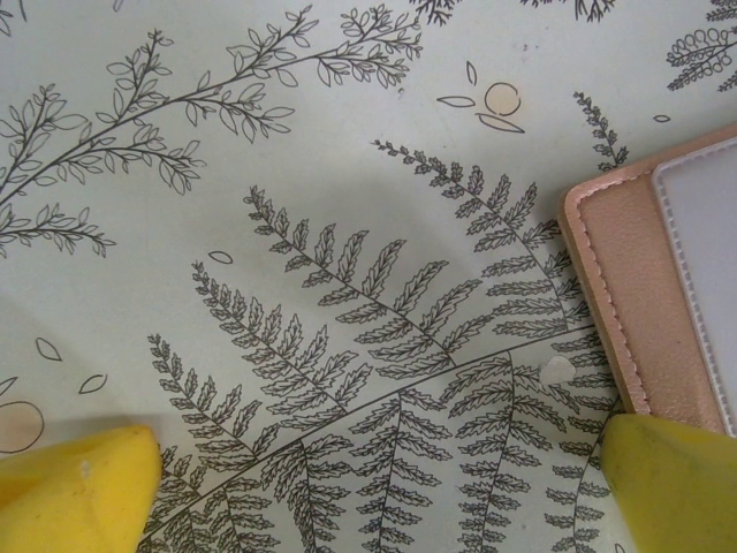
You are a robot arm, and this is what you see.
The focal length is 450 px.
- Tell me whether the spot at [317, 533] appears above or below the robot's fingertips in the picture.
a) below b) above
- a) below
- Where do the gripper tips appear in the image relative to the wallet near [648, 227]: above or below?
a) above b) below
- b) below
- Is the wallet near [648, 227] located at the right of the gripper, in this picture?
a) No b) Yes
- b) Yes
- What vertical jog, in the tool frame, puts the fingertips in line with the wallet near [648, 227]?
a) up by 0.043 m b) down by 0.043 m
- a) up by 0.043 m
